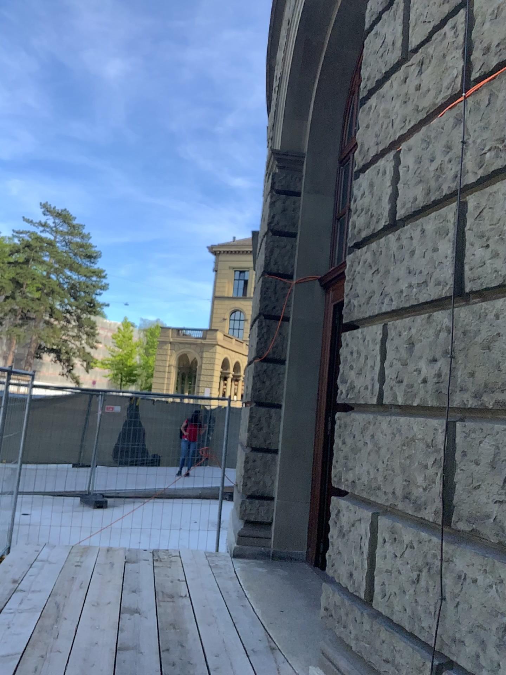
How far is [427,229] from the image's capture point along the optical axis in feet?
9.30

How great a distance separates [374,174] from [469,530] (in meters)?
2.13

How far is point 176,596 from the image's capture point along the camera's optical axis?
459 centimetres

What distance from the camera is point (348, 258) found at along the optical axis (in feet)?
11.8

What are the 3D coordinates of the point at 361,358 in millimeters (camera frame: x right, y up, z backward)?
(636, -166, -3297)

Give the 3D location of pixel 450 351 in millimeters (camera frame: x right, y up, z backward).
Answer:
(887, -91, -2523)

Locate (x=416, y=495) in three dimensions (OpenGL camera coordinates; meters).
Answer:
(0.76, -0.77, -2.62)

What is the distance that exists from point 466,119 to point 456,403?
133cm

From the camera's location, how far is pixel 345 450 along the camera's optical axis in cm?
335

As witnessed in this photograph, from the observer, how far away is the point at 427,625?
7.97 ft

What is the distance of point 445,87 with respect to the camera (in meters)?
2.87

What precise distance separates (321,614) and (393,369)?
157cm

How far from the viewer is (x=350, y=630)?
9.82 feet

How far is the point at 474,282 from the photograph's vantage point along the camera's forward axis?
244cm

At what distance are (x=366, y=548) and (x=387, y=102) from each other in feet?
8.41

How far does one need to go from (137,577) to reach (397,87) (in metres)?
4.38

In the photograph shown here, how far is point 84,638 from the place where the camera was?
3.69m
